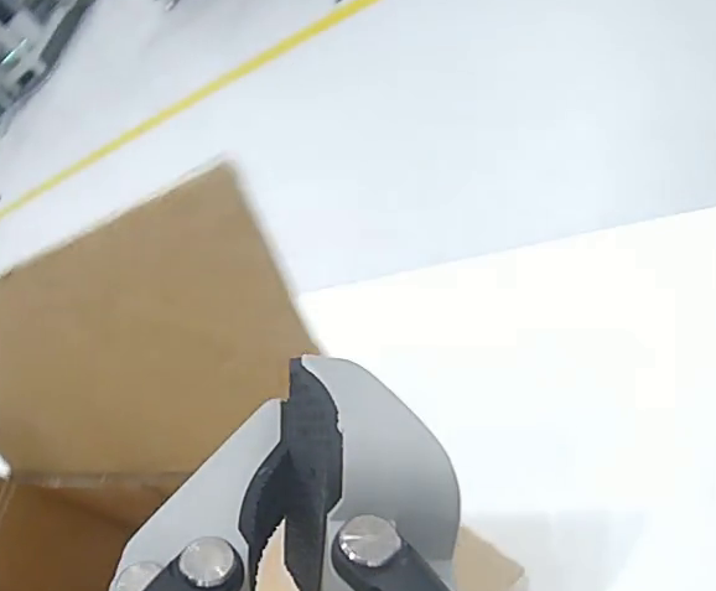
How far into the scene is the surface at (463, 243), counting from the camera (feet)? Close to 4.5 feet.
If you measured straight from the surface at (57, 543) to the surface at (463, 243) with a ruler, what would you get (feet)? I get 3.7 feet.
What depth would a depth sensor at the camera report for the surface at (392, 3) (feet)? That's 6.9 feet.
